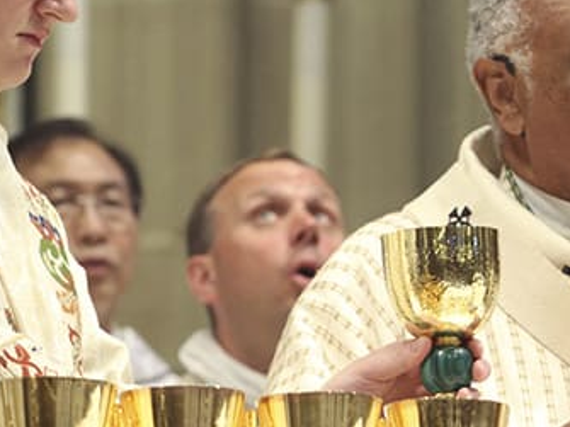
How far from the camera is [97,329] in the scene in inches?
331

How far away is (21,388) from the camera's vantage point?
6.18m

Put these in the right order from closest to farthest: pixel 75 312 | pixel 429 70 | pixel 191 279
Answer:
pixel 75 312 → pixel 191 279 → pixel 429 70

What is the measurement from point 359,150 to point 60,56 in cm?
122

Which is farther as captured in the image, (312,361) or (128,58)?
(128,58)

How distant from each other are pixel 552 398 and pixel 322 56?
346 cm

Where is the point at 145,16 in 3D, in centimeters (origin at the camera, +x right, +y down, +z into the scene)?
(-43, -60, 1552)

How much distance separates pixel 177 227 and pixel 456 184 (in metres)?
5.65

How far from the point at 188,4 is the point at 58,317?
24.5ft

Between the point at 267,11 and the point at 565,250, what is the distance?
6695mm

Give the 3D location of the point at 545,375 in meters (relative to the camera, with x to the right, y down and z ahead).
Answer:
(0.46, 0.29, 9.00)

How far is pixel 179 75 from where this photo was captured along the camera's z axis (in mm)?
15377

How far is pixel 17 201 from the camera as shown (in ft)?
26.8

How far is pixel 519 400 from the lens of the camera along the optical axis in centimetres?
891

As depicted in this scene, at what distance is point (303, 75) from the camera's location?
12251 mm

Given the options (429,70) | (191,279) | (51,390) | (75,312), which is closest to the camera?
(51,390)

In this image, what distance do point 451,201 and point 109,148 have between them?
3745mm

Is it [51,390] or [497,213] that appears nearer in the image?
[51,390]

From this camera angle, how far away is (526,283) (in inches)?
357

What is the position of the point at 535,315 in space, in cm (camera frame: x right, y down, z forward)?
(45, 18, 907)

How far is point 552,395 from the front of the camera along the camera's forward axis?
895 centimetres

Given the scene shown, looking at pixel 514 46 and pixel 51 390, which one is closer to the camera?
pixel 51 390

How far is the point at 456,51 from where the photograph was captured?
15175 mm
